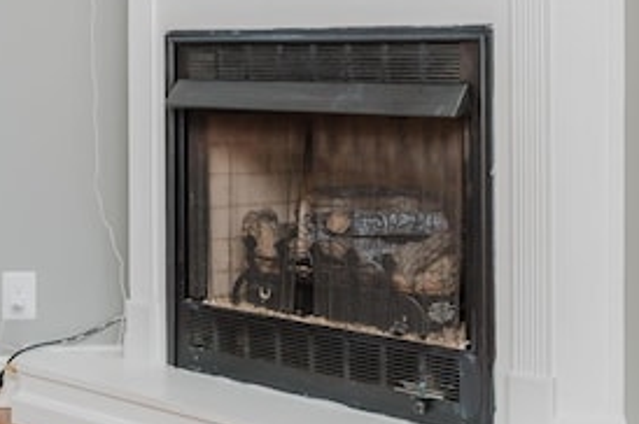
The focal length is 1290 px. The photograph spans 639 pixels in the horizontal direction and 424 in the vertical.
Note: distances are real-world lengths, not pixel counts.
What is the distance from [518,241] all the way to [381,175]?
43 cm

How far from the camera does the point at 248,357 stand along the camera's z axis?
3.06 m

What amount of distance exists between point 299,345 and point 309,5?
2.53ft

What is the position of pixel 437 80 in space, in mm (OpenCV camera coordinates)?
(242, -271, 2652)

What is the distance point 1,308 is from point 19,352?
5.2 inches

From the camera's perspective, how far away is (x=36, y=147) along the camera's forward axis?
3410 mm

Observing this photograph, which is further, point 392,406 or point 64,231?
point 64,231

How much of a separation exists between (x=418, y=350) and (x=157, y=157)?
867 mm

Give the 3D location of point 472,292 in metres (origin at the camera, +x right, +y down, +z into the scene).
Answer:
(0.31, 0.16, 2.64)

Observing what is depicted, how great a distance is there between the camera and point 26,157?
134 inches

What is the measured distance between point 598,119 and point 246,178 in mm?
971

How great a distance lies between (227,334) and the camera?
10.1ft

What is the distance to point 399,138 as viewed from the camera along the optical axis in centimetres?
283

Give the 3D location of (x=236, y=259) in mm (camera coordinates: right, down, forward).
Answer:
(-201, 115, 3141)

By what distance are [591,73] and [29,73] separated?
1.59m

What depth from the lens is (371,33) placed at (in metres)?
2.75

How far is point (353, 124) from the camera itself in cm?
292

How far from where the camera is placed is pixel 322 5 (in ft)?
9.43

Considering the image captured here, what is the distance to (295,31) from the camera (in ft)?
9.54

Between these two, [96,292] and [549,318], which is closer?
[549,318]
